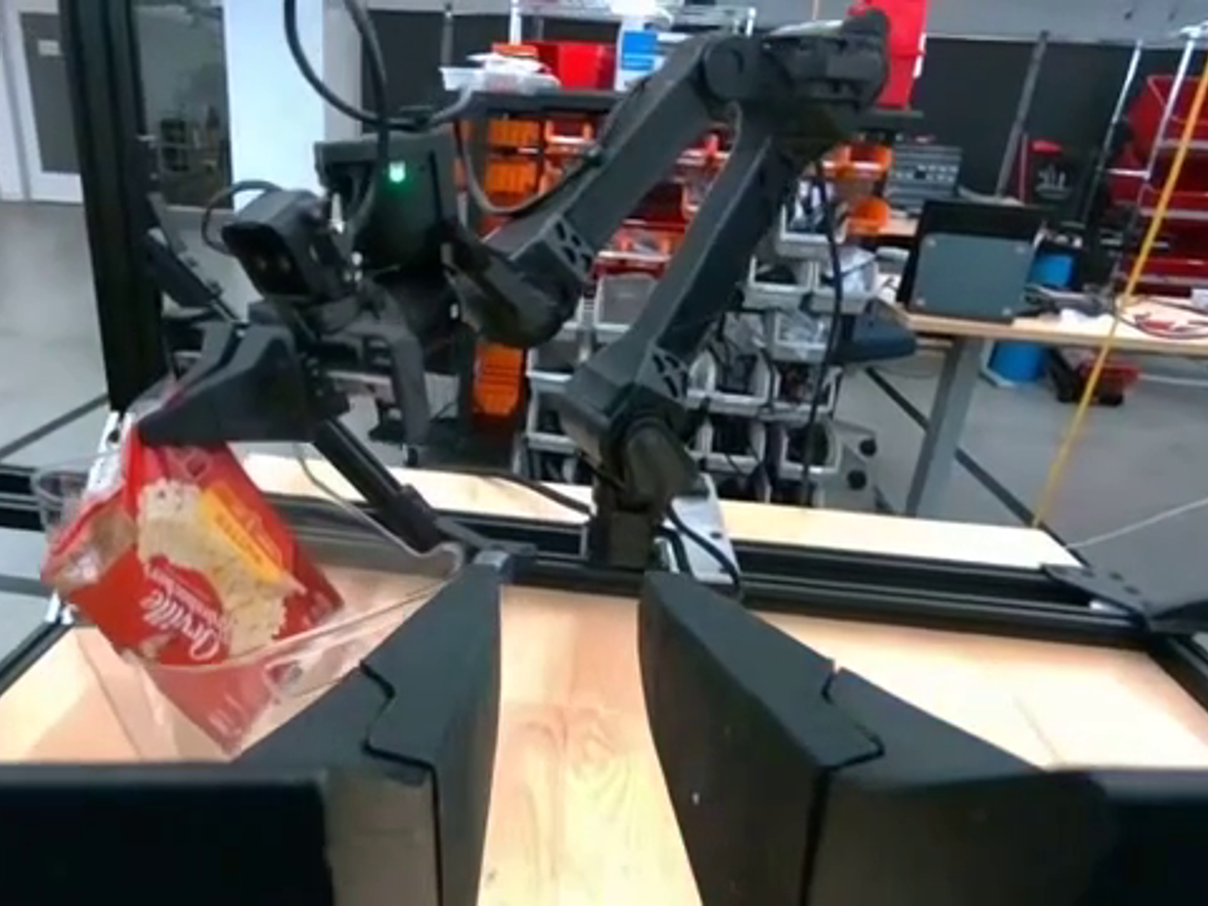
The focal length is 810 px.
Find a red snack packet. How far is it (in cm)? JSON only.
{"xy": [177, 562], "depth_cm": 35.4}
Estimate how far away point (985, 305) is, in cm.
190.1
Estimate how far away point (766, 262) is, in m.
1.990
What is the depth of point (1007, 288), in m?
1.876
